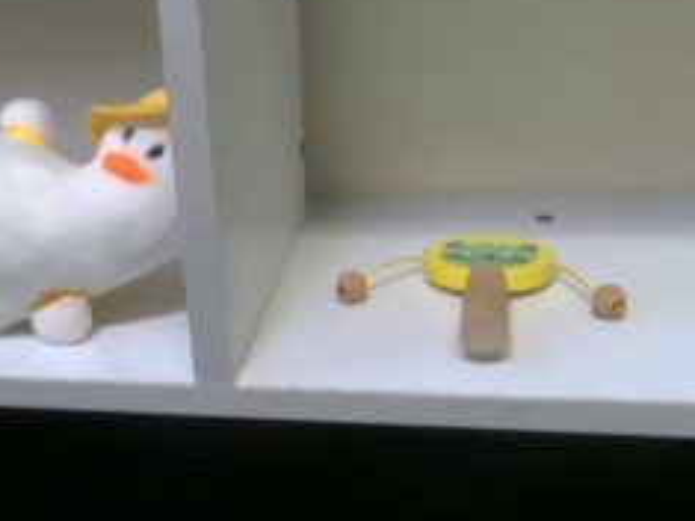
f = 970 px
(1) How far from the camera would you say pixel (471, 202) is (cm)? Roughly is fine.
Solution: Looking through the camera, pixel (471, 202) is about 47 centimeters away.
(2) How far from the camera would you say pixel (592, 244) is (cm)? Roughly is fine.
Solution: Looking through the camera, pixel (592, 244) is about 42 centimeters away.
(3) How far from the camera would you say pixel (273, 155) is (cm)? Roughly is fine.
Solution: Looking through the camera, pixel (273, 155) is about 39 centimeters away.
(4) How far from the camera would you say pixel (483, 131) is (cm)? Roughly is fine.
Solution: Looking through the camera, pixel (483, 131) is about 47 centimeters away.
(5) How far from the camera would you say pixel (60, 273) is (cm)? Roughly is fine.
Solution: Looking through the camera, pixel (60, 273) is about 34 centimeters away.
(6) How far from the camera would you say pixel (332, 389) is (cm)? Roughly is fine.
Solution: Looking through the camera, pixel (332, 389) is about 31 centimeters away.
